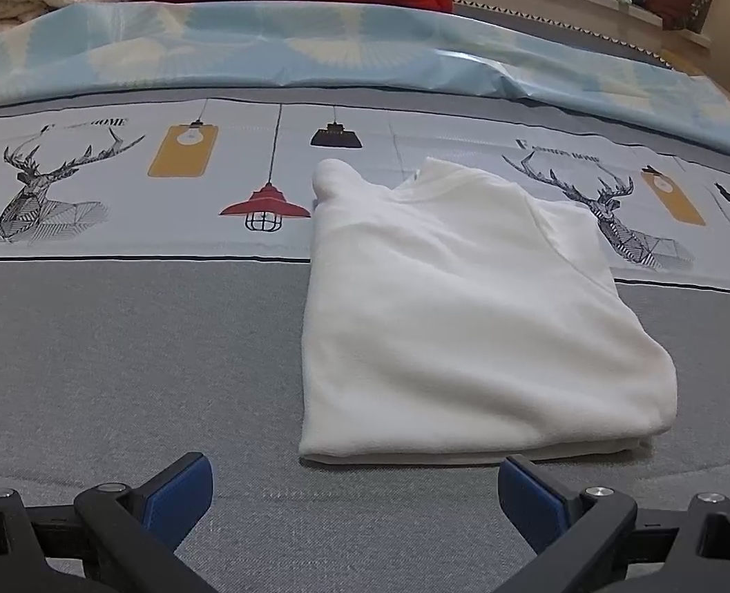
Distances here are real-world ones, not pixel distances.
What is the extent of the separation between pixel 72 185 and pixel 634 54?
1.454m

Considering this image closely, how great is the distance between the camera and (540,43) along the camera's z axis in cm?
89.1

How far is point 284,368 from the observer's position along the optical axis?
13.05 inches

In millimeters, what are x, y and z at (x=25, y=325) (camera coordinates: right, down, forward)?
(-254, 17, 326)

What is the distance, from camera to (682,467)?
30.1cm

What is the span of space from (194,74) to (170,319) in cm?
46.8

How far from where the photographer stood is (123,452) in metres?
0.269

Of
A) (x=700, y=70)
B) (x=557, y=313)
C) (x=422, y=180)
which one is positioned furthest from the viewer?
(x=700, y=70)

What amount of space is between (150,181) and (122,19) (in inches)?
18.61

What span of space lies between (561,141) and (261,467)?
598mm

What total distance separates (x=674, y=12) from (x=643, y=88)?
65.3cm

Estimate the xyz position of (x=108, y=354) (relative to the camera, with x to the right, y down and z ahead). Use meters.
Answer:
(-0.175, 0.037, 0.320)

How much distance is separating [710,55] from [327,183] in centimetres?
161.1

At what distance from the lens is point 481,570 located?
24.3cm

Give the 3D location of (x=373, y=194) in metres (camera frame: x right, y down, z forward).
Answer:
(0.007, -0.084, 0.419)

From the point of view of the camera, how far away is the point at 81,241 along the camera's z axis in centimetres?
40.2

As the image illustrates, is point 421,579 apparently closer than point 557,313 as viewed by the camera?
Yes

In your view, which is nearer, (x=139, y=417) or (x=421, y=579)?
(x=421, y=579)

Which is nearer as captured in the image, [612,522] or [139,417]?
[612,522]

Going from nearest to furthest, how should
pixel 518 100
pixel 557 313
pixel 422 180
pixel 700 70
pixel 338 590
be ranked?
pixel 338 590
pixel 557 313
pixel 422 180
pixel 518 100
pixel 700 70

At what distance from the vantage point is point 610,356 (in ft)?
1.017

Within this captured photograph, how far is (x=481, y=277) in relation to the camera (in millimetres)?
354

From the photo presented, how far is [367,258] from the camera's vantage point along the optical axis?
34.5 cm
